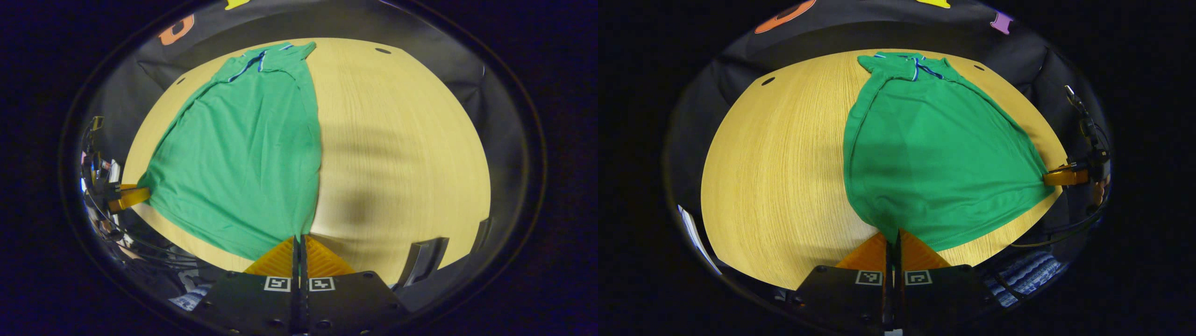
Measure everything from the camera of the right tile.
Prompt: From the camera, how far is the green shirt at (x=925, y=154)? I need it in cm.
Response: 20 cm

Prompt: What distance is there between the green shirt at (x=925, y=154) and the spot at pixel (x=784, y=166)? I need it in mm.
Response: 205 mm

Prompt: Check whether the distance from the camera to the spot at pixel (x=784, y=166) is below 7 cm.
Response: no

